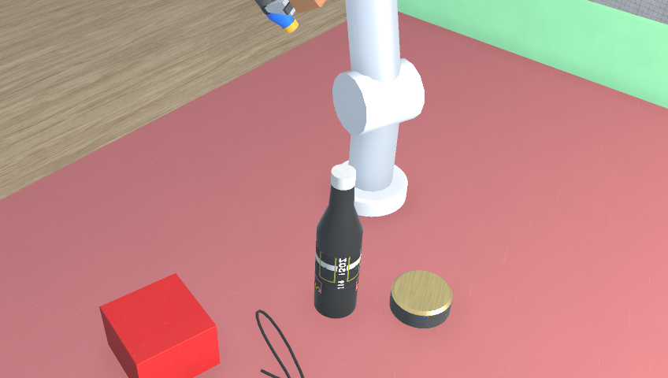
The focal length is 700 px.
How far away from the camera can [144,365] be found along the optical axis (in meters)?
0.812

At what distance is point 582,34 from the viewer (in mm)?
1488

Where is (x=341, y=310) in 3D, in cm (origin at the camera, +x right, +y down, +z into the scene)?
(1.0, 16.6, 96.0)

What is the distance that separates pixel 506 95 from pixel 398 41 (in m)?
0.516

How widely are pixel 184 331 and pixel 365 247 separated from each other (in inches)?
13.33

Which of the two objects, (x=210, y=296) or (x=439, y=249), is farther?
(x=439, y=249)

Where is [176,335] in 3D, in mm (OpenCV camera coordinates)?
(-188, 175, 840)

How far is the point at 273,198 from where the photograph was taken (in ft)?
3.826

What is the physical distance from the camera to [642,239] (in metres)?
1.125

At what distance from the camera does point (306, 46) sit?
1.594 meters

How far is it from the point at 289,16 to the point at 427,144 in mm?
346

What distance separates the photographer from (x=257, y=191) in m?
1.177

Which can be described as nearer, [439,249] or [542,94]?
[439,249]

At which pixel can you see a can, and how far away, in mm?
(421,299), 956 mm

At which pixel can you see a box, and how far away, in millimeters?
(161, 331), 843 millimeters

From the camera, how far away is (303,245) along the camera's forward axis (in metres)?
1.080

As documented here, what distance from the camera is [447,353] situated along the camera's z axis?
36.59 inches

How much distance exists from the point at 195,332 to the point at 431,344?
31.3cm

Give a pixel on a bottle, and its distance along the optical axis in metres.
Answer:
(338, 248), 0.886 metres

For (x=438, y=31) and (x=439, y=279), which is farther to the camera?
(x=438, y=31)
